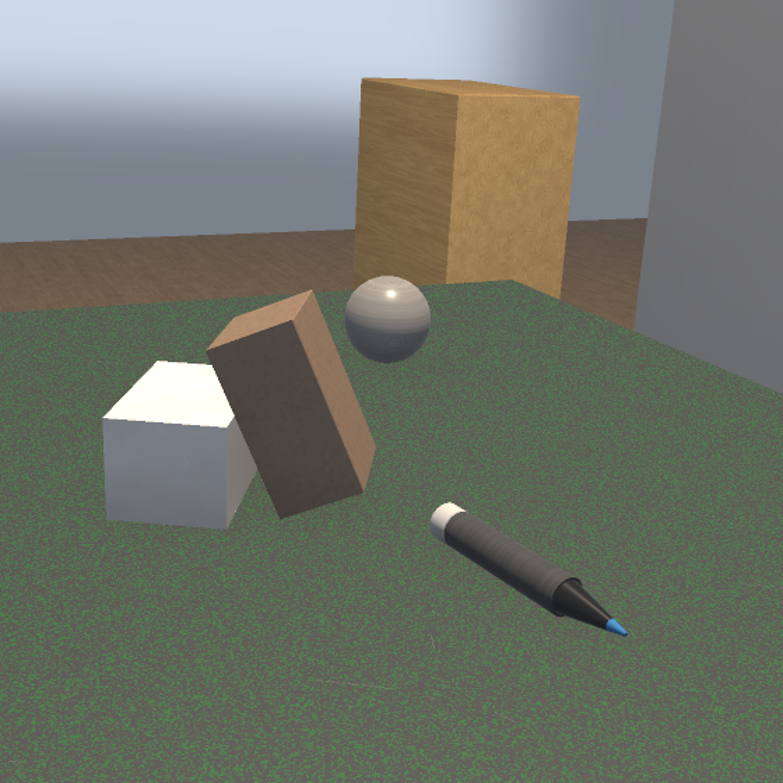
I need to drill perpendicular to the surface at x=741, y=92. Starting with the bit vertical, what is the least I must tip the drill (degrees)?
90
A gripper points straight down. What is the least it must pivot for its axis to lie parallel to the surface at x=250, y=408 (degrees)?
0
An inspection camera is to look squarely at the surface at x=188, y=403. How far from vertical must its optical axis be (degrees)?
0
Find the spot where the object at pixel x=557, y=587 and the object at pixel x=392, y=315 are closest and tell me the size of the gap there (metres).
0.258
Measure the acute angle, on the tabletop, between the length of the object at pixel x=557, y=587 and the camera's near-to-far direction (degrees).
36
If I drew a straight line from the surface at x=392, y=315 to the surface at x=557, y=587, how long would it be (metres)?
0.347
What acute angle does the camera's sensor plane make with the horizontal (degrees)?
71
